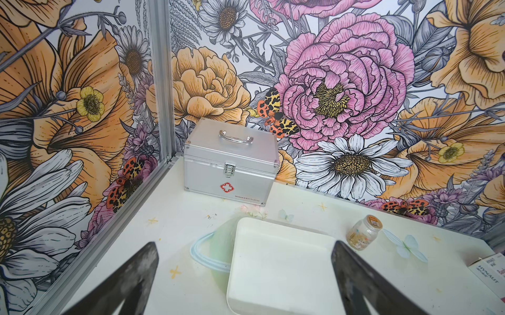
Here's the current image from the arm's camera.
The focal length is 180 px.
Relative to the gripper, how far over to the left or right is the silver case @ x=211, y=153? No need to be exact. Write numbers in words.
Left nine centimetres.

Along the gripper's pointing direction, how far is the fingertip plane from the silver case? No need to be exact. Write numbers in words.
Thirty-five centimetres.

